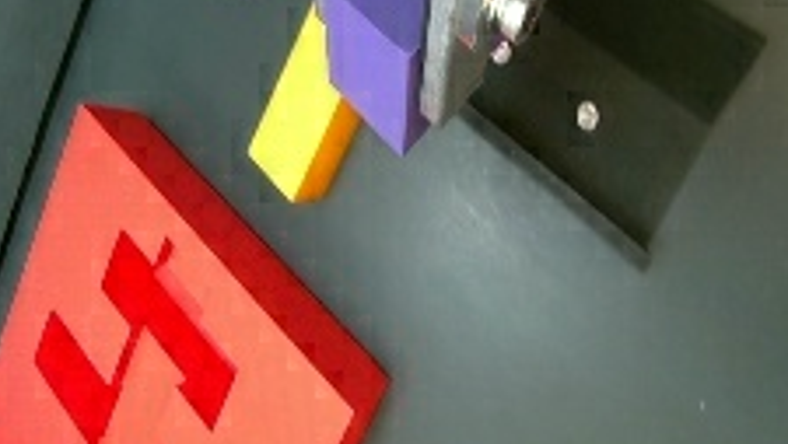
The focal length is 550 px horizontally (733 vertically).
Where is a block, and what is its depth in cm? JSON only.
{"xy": [302, 134], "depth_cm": 30.5}
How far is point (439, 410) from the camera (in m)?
0.31
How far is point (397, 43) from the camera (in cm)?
14.2
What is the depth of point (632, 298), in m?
0.27
